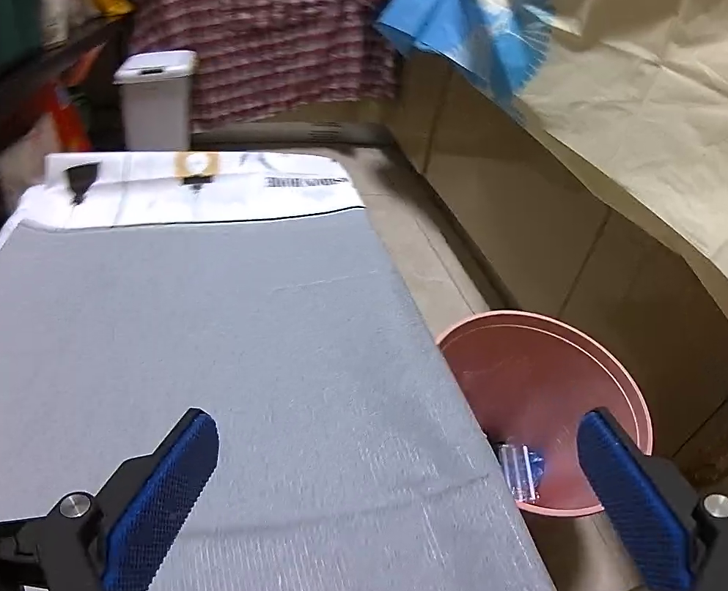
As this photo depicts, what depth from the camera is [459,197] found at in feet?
3.224

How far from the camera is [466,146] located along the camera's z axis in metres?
0.926

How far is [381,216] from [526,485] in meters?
0.810

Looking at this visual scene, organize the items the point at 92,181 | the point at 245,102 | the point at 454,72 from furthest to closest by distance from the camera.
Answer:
1. the point at 245,102
2. the point at 454,72
3. the point at 92,181

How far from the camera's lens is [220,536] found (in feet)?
0.781

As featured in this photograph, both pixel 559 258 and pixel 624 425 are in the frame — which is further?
pixel 559 258

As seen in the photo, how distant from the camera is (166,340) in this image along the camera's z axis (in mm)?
351

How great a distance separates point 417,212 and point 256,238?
79.0 cm

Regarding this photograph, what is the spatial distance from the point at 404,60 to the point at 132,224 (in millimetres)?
1032

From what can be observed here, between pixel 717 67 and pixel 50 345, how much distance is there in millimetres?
693

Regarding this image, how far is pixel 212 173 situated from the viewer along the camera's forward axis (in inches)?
21.21

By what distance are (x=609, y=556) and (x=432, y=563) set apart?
489 millimetres

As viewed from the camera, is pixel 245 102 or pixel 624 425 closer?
pixel 624 425

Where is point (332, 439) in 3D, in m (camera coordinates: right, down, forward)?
(-0.023, 0.101, 0.304)

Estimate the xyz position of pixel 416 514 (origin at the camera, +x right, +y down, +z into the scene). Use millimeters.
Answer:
(32, 141, 264)

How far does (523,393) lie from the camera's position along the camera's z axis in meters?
0.542

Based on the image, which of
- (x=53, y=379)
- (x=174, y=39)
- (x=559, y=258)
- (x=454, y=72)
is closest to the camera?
(x=53, y=379)

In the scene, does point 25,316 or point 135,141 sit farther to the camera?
point 135,141

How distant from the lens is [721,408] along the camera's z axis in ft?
1.268

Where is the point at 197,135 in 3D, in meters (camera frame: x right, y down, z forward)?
(-0.528, -0.493, 1.286)

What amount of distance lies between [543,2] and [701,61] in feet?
0.948

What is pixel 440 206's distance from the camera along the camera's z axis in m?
1.153

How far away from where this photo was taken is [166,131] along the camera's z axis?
3.405ft
